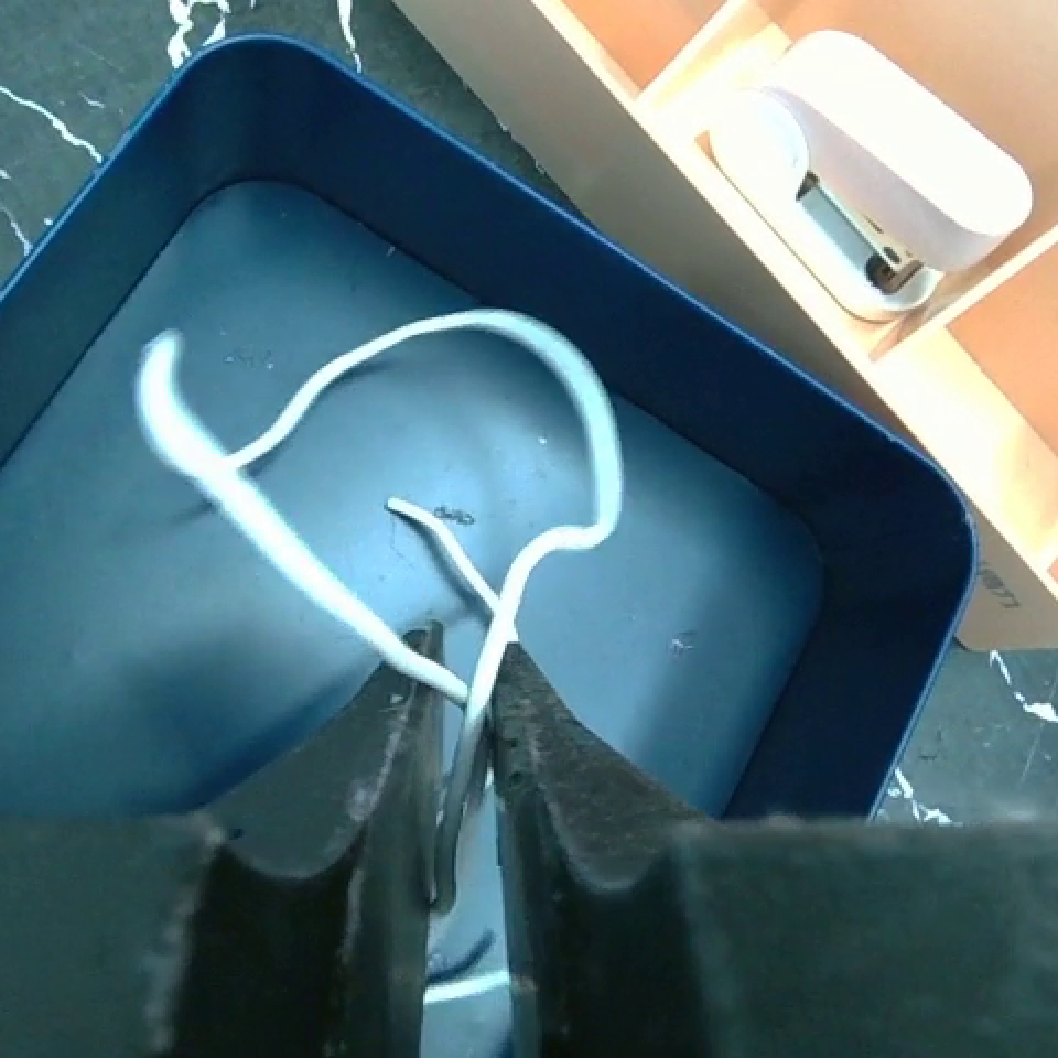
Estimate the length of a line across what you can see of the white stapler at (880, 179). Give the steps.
Real span ≈ 5.8 cm
Opposite edges: (778, 64), (959, 268)
Span in the image = √((959 - 778)² + (268 - 64)²) = 273 px
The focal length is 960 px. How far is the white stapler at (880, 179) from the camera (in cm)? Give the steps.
Depth = focal length · real span / span in the image = 960 · 5.8 / 273 = 20.4 cm
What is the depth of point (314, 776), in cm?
8.9
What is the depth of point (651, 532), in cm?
23.6
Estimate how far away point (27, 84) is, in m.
0.224
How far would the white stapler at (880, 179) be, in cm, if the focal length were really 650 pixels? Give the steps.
Depth = focal length · real span / span in the image = 650 · 5.8 / 273 = 13.8 cm
